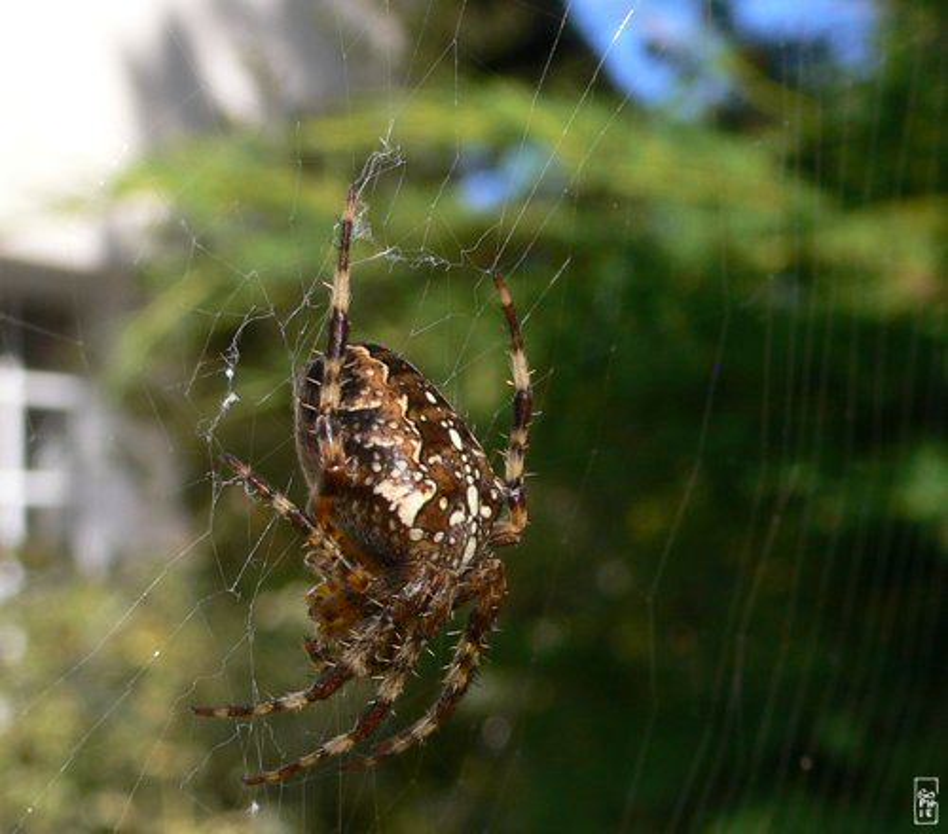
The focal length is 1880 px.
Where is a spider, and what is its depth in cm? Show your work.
Pixel: (391, 524)
Endpoints: (357, 182), (374, 762)
Apparent size = √((374 − 357)² + (762 − 182)²) = 580 px
True size ≈ 3.5 cm
Depth = focal length × true size / apparent size = 1880 × 3.5 / 580 = 11.3 cm
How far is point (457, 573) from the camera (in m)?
0.117
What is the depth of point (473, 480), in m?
0.112
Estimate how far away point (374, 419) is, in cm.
11.0
